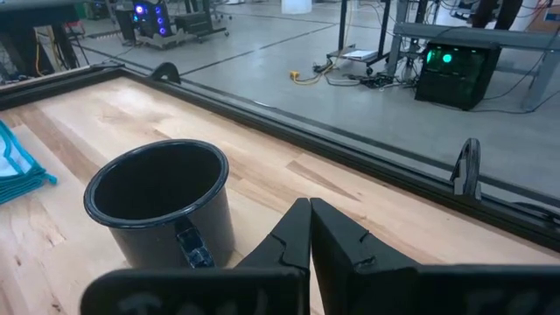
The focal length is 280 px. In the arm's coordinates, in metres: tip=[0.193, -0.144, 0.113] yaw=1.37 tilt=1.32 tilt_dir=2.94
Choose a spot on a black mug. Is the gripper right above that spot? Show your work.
Black mug: at (156, 198)
Spot straight below the gripper: below the picture
Gap right in the picture ≈ -0.125 m
Gap up in the picture ≈ 0.113 m
Picture right, in the arm's axes = (cos(yaw), sin(yaw)) = (cos(1.37), sin(1.37)) = (0.199, 0.980)
Picture up, in the arm's axes = (-sin(yaw), cos(yaw)) = (-0.980, 0.199)
Move = gap right × picture right + gap up × picture up = -0.125 × (0.199, 0.980) + 0.113 × (-0.980, 0.199) = (-0.136, -0.100) m
Goal = tip + move = (0.193, -0.144) + (-0.136, -0.100) = (0.057, -0.244) m
Distance to move = √((-0.136)² + (-0.100)²) = 0.169 m
Lined up (within 0.02 m)? 0.169 ≥ 0.02, so no
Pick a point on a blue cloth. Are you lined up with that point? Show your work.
Blue cloth: at (24, 176)
Spot straight below the gripper: below the picture
Gap right in the picture ≈ -0.316 m
Gap up in the picture ≈ 0.183 m
Picture right, in the arm's axes = (cos(yaw), sin(yaw)) = (cos(1.37), sin(1.37)) = (0.199, 0.980)
Picture up, in the arm's axes = (-sin(yaw), cos(yaw)) = (-0.980, 0.199)
Move = gap right × picture right + gap up × picture up = -0.316 × (0.199, 0.980) + 0.183 × (-0.980, 0.199) = (-0.242, -0.273) m
Goal = tip + move = (0.193, -0.144) + (-0.242, -0.273) = (-0.049, -0.417) m
Distance to move = √((-0.242)² + (-0.273)²) = 0.365 m
Lined up (within 0.02 m)? 0.365 ≥ 0.02, so no
